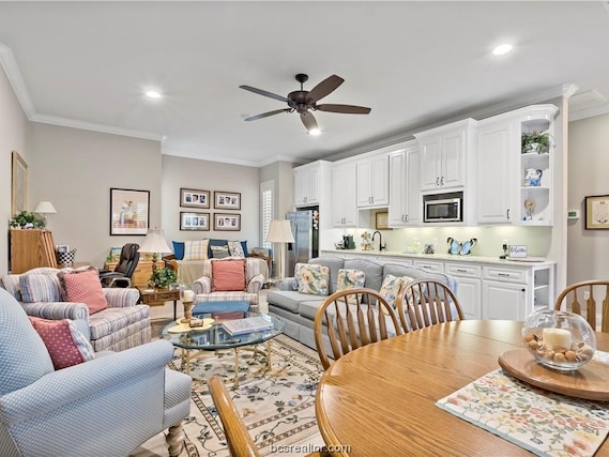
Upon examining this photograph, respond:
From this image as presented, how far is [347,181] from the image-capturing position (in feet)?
20.3

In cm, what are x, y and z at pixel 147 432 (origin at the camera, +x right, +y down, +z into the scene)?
(-75, 98, 158)

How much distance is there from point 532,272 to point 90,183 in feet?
20.1

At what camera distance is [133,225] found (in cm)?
552

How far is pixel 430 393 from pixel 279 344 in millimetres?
2693

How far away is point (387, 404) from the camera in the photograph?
90 cm

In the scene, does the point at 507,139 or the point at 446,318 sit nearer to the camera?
the point at 446,318

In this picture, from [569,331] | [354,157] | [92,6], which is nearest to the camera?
[569,331]

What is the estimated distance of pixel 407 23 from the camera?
2.53 m

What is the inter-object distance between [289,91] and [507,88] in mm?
2460

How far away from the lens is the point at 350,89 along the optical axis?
3.72 m

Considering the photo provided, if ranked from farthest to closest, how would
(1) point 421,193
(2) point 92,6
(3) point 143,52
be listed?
1. (1) point 421,193
2. (3) point 143,52
3. (2) point 92,6

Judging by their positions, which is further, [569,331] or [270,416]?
[270,416]

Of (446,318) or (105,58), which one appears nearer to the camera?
(446,318)

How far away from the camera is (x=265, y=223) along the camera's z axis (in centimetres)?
762

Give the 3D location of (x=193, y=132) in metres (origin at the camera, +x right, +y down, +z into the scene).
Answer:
(-1.82, -1.58, 5.41)

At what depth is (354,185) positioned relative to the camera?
6.00 meters

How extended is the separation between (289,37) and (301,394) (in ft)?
9.30

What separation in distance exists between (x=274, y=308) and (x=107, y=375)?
8.77ft

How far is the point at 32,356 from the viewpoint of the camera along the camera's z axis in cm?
129

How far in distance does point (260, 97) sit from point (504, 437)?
3.93m

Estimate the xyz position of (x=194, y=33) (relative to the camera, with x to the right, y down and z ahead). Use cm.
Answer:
(-90, -160, 271)

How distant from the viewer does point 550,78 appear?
3.38 metres
